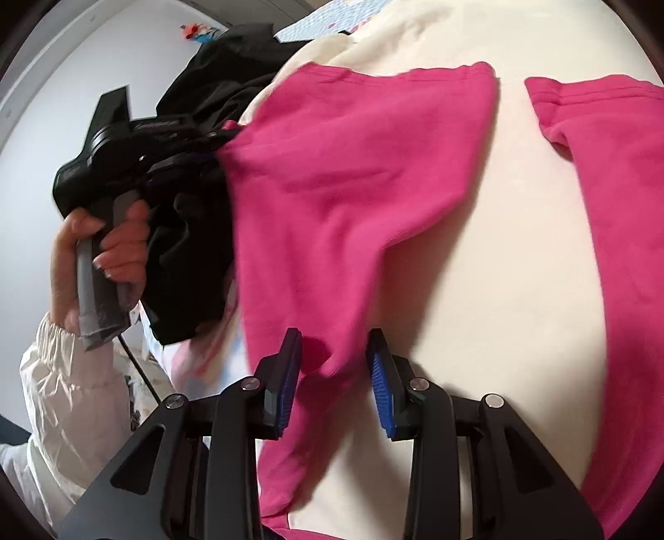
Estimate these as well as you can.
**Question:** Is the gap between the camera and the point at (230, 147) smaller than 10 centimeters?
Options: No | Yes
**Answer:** No

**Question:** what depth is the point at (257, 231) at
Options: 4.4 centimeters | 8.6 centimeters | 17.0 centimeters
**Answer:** 17.0 centimeters

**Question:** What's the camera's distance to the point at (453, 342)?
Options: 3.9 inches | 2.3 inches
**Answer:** 3.9 inches

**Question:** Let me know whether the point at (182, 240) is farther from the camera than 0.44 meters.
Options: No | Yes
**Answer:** No

